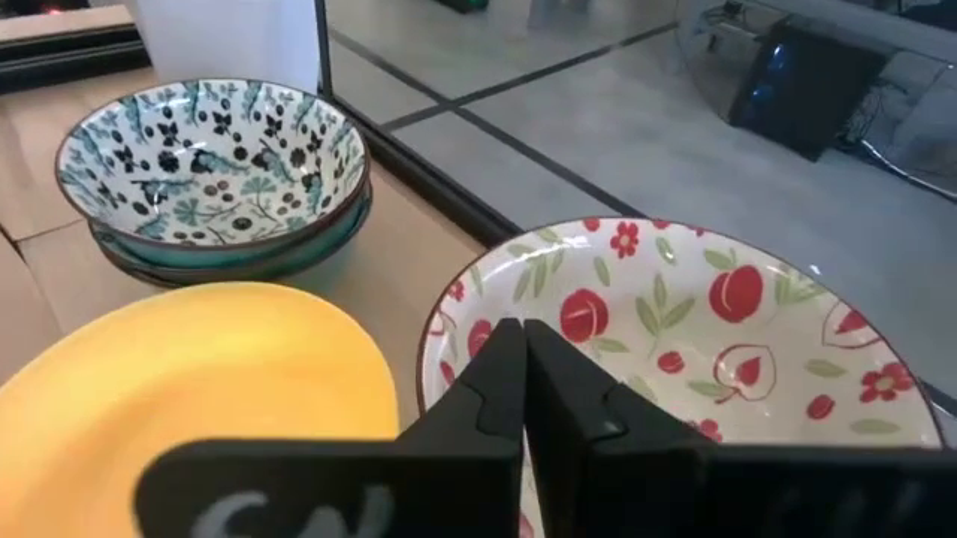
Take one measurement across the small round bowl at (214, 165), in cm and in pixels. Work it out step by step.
Physical size ≈ 15.0 cm
Edges: (71, 203), (360, 138)
Size in the image = √((360 - 71)² + (203 - 138)²) = 296 px
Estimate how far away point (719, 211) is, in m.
1.901
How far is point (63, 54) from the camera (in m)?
0.515
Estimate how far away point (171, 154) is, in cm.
30.4
